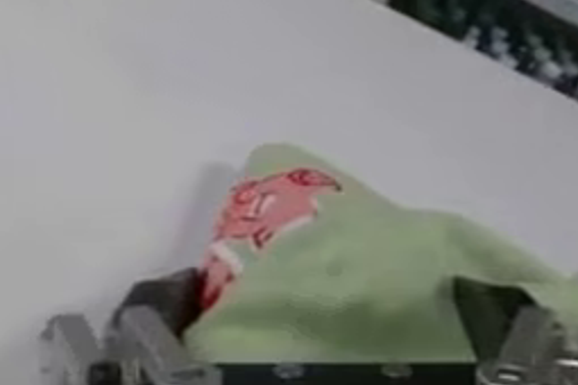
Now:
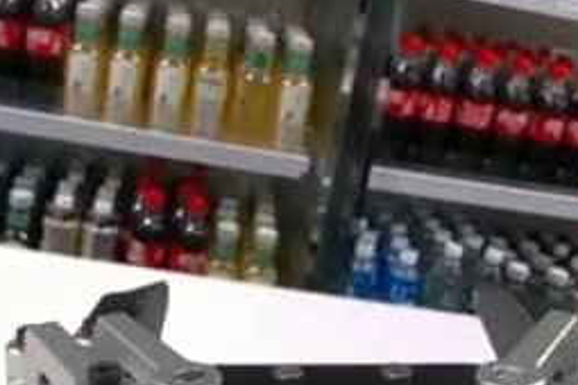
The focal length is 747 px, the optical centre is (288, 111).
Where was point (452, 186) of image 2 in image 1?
[575, 7]
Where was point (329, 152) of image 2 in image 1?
out of view
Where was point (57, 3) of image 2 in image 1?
out of view
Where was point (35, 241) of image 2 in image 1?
out of view
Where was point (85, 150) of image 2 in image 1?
out of view
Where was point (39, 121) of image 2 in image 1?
out of view
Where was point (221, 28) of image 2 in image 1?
out of view
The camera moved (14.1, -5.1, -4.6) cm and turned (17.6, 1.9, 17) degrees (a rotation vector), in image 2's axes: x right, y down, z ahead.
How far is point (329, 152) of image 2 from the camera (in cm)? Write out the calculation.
In image 1: out of view, so can't triangulate
Depth ≈ 123.1 cm
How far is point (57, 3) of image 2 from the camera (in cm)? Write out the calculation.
In image 1: out of view, so can't triangulate
Depth ≈ 123.4 cm
